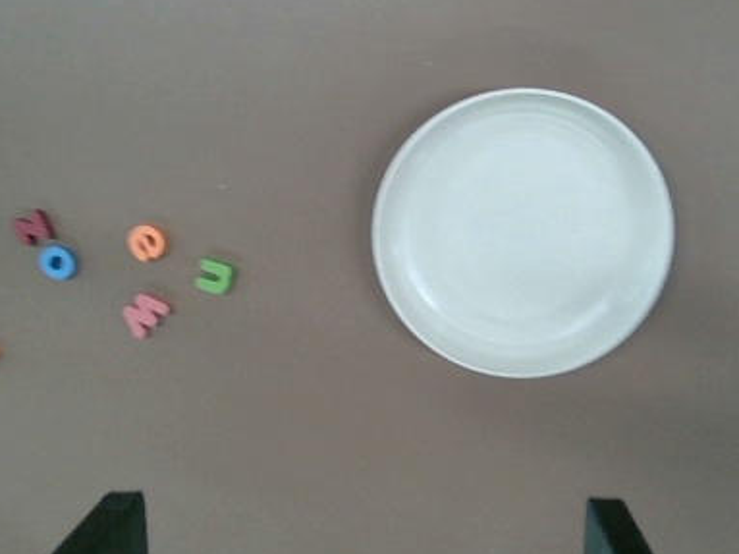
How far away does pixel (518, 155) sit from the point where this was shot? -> Estimated at 49.7 cm.
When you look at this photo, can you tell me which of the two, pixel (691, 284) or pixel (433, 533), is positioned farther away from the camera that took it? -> I think pixel (433, 533).
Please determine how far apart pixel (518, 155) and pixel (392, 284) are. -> Straight line: 12.3 cm.
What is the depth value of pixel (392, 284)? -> Roughly 51.8 cm from the viewpoint.
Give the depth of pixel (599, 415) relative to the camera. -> Approximately 54.4 cm.
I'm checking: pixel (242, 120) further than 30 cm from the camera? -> yes
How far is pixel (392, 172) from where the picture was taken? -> Pixel (392, 172) sits about 49.3 cm away.
